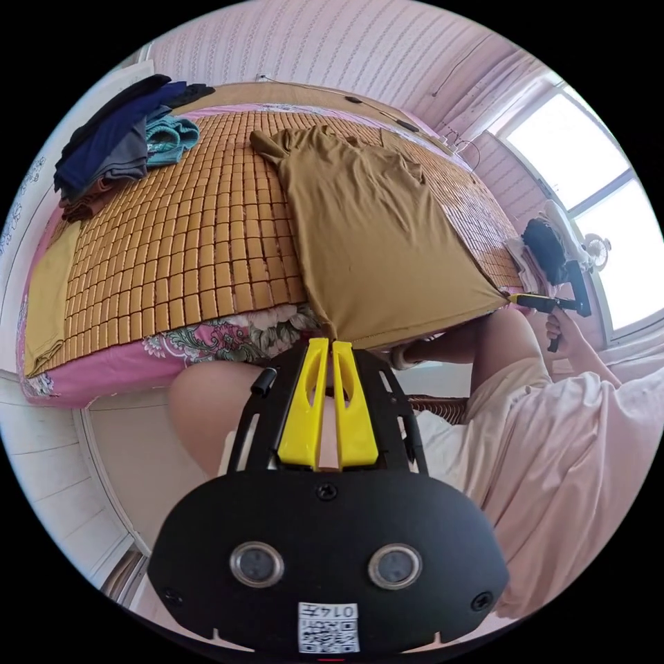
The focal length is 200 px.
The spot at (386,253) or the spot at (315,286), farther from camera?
The spot at (386,253).
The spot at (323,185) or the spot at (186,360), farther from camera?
The spot at (323,185).
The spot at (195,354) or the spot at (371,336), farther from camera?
The spot at (371,336).
